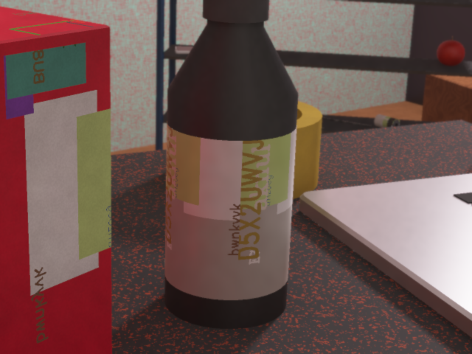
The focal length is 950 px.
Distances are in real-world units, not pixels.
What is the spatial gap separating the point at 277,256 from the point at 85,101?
14.1cm

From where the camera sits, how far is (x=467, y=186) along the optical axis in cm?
62.1

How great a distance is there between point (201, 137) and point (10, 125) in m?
0.12

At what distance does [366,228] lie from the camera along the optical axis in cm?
54.2

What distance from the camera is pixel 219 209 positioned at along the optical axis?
1.398 feet

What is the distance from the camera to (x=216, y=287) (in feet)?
1.44

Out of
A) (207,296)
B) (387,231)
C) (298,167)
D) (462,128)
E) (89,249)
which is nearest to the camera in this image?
(89,249)

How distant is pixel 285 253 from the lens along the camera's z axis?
0.45 meters

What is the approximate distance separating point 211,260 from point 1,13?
0.15 meters

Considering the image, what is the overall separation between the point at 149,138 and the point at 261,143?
316.6 cm

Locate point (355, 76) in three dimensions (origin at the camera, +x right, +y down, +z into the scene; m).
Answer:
(0.528, -0.443, 4.166)

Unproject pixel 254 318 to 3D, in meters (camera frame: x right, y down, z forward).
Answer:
(0.009, 0.067, 0.447)

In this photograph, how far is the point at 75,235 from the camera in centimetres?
35.7

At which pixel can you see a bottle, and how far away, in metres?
(229, 173), 0.420 metres

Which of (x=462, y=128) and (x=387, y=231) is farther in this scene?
(x=462, y=128)

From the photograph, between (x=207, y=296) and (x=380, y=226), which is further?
(x=380, y=226)

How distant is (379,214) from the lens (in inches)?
22.23

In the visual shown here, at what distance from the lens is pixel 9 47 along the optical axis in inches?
12.29
